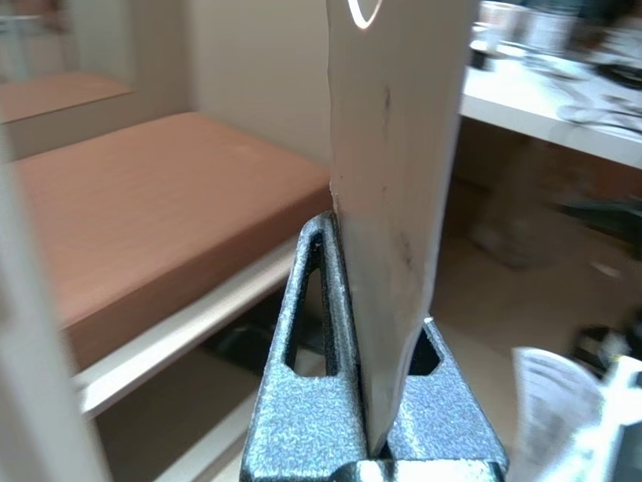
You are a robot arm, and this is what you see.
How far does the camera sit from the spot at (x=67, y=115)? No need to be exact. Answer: 92 centimeters.
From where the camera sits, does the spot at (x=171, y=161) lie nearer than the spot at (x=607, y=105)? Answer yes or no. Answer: No.
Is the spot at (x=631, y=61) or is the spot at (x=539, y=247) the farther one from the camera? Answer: The spot at (x=539, y=247).
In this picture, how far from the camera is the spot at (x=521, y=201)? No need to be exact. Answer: 156 centimeters.
